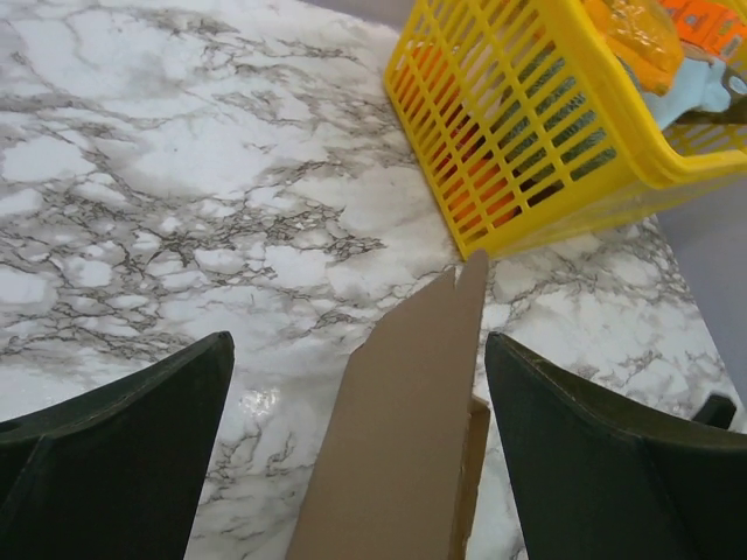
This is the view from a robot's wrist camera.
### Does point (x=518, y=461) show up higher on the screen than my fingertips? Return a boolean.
False

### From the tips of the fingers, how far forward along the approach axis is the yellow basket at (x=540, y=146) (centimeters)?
25

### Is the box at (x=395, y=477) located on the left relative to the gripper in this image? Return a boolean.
False

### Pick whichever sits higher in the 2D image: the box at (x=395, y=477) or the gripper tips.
The gripper tips

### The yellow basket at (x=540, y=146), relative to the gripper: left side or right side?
right

